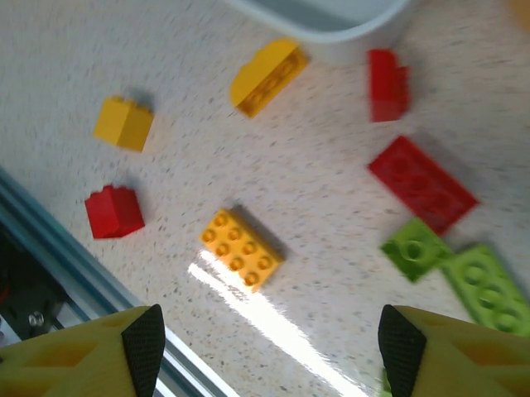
Input: Longest visible extent of the red lego located at (433, 194)?
Output: 2.4 in.
Input: How wide is the small green lego located at (415, 248) where the fingers would close on it?
Output: 1.2 in.
Input: how wide would u say the red lego located at (433, 194) is
Output: 1.2 in.
Input: Of the yellow lego located at (278, 62) and the red lego located at (433, 194), which has the smaller depth?
Output: The red lego.
